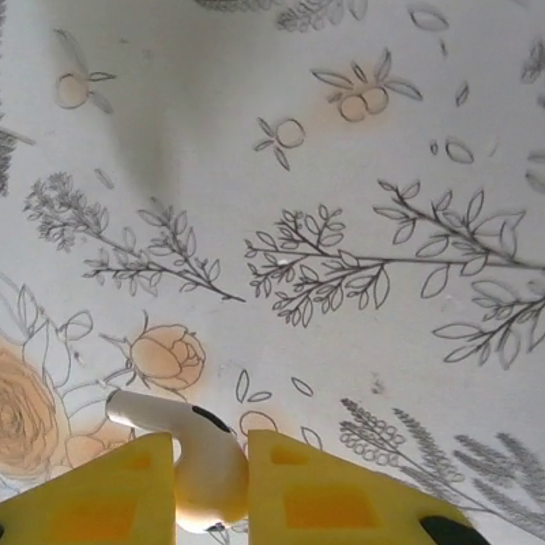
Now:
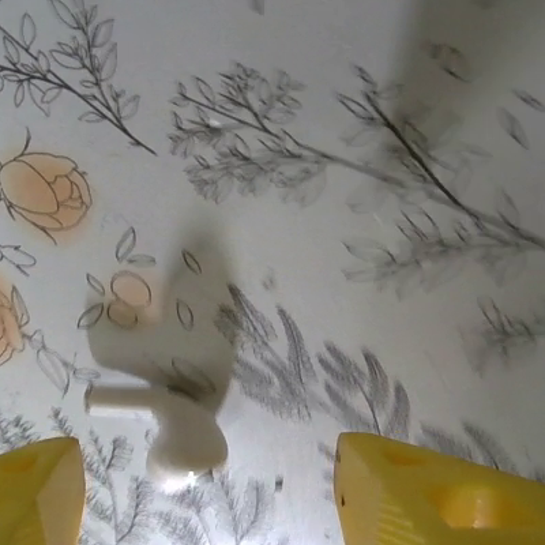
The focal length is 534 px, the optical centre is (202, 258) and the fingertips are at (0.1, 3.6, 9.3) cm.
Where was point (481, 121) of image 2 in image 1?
[501, 187]
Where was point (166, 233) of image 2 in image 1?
[273, 366]
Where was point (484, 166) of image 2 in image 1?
[523, 223]
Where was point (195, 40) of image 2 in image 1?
[248, 205]
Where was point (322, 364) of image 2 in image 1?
[461, 458]
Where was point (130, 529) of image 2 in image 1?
out of view
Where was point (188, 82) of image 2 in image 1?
[252, 237]
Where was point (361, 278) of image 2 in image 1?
[459, 358]
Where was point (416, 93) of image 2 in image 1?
[433, 184]
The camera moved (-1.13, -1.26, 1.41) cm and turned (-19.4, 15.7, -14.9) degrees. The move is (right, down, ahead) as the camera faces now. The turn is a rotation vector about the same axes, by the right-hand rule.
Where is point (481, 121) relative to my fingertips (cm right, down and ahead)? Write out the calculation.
In image 1: (501, 187)
Lens distortion: small
With the camera's turn undone = (501, 187) rotated by (19.4, -15.7, 14.9) degrees = (377, 70)
Parallax in x = 377 - 481 = -104 px
Pixels from centre = 377 - 202 = 175 px
Depth = (focal length * move right - pixels from centre * move ahead) / parallax = (534 * (-1.13) - 175 * 1.41) / (-104) = (-603.42 - 246.75) / (-104) = -850.17 / (-104) = 8.2 cm
Right of the camera = (x - centre x) * depth / focal length = (481 - 202) * 8.2 / 534 = 4.3 cm
Down from the camera = (y - centre y) * depth / focal length = (121 - 258) * 8.2 / 534 = -2.1 cm
From the fingertips = (right, down, depth) - fingertips = (4.3, -2.1, 8.2) - (0.1, 3.6, 9.3) = (4.2, -5.7, -1.1) cm
Would the fingertips close on that exact spot? no
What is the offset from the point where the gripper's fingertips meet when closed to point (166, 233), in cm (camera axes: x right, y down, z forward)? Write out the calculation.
In image 1: (273, 366)
Lens distortion: small
With the camera's turn undone = (273, 366) rotated by (19.4, -15.7, 14.9) degrees = (120, 180)
Parallax in y = 180 - 233 = -53 px
Pixels from centre = 180 - 258 = -78 px
Depth = (focal length * move down - pixels from centre * move ahead) / parallax = (534 * (-1.26) - (-78) * 1.41) / (-53) = (-672.84 - (-109.98)) / (-53) = -562.86 / (-53) = 10.6 cm
Right of the camera = (x - centre x) * depth / focal length = (166 - 202) * 10.6 / 534 = -0.7 cm
Down from the camera = (y - centre y) * depth / focal length = (233 - 258) * 10.6 / 534 = -0.5 cm
From the fingertips = (right, down, depth) - fingertips = (-0.7, -0.5, 10.6) - (0.1, 3.6, 9.3) = (-0.8, -4.1, 1.3) cm
Would the fingertips close on that exact spot? no
